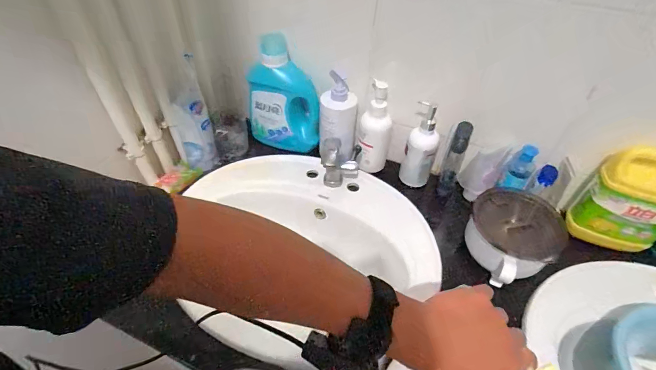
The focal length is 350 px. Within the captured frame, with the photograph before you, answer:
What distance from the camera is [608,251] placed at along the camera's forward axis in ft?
2.276

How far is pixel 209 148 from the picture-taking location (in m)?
0.808

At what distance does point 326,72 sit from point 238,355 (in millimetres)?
585

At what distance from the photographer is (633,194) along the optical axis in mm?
614

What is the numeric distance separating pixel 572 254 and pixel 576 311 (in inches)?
4.20

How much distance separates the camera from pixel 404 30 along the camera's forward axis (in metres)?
0.662

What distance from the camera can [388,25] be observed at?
67.0 cm

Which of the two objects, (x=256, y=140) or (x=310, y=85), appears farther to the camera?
(x=256, y=140)

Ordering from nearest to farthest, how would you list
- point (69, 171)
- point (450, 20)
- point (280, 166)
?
point (69, 171) < point (450, 20) < point (280, 166)

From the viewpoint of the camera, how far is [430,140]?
723 mm

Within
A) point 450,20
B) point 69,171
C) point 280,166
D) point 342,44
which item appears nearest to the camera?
point 69,171

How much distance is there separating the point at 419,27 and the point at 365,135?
0.231m

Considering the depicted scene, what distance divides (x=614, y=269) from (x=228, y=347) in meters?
0.697

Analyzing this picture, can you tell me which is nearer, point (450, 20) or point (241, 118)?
point (450, 20)

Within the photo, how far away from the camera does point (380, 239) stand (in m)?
0.735

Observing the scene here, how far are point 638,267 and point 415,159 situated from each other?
1.474 ft

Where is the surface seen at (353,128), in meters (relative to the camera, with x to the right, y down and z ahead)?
(0.059, -0.131, 0.809)

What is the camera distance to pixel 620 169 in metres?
0.605

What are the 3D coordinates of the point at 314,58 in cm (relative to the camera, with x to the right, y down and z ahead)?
(-3.0, -27.9, 77.9)

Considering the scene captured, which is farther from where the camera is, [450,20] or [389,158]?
[389,158]

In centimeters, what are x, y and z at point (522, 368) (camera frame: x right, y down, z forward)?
(17.3, 16.3, 31.2)

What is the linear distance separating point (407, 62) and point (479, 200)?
1.016 feet

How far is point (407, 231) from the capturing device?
719 millimetres
